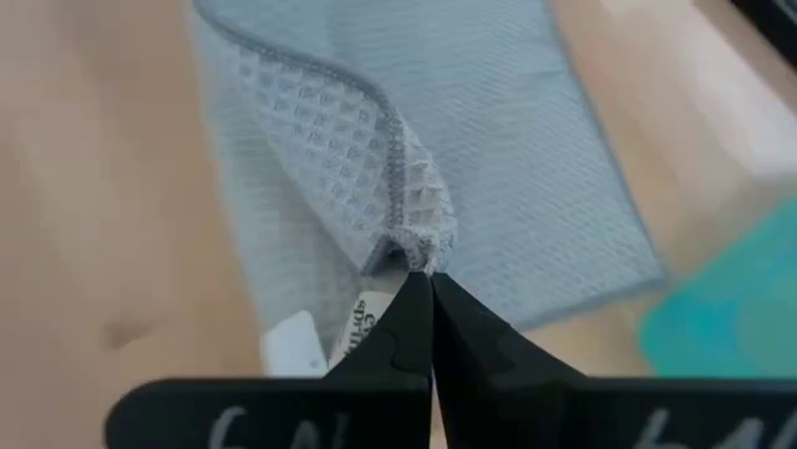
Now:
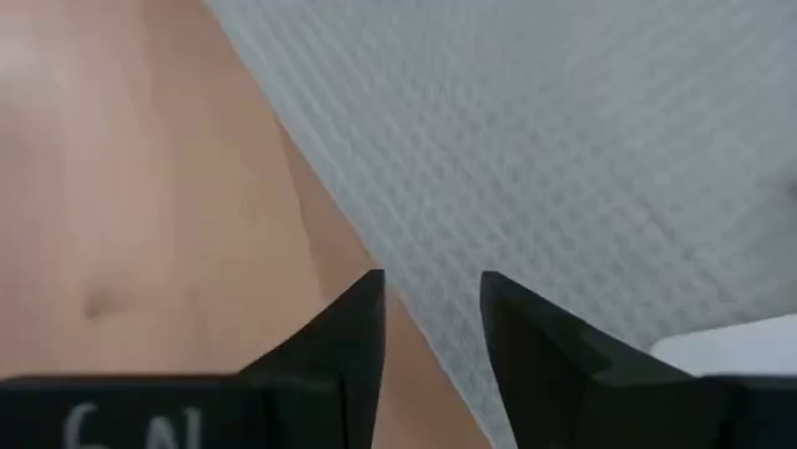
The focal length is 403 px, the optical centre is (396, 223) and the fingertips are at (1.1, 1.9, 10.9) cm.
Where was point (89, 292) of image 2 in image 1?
[106, 323]
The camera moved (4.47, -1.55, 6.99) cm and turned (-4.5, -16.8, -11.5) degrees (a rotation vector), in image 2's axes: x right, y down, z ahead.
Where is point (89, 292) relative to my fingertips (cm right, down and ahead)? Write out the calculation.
In image 1: (106, 323)
Lens distortion: small
Corrected for the turn = (106, 323) rotated by (4.5, 16.8, 11.5) degrees = (251, 238)
Shift in x = 251 - 89 = 162 px
Pixels from centre = 251 - 396 = -145 px
Depth = (focal length × move right - pixels from centre × move ahead) / shift = (403 × 4.47 - (-145) × 6.99) / 162 = (1801.41 - (-1013.55)) / 162 = 2814.96 / 162 = 17.4 cm
Right of the camera ≈ -13.5 cm
Down from the camera ≈ 3.0 cm
From the fingertips = (right, down, depth) - fingertips = (-13.5, 3.0, 17.4) - (1.1, 1.9, 10.9) = (-14.6, 1.1, 6.5) cm
Between the fingers? no
